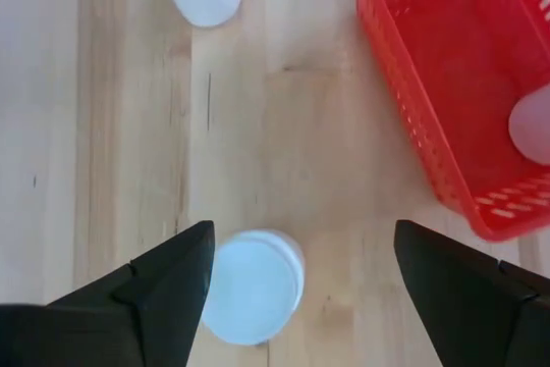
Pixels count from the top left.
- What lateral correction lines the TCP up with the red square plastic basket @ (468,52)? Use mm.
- 95 millimetres to the right, roughly.
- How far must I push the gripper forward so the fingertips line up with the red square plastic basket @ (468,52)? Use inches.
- I'd say 4.1 inches.
